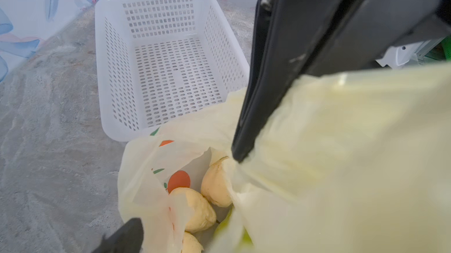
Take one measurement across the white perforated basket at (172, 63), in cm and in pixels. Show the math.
Physical span ≈ 26.6 cm
Edges: (97, 69), (243, 56)
Apparent span = √((243 − 97)² + (69 − 56)²) = 147 px
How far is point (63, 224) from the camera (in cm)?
31.5
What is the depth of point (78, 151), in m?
0.370
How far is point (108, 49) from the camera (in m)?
0.384
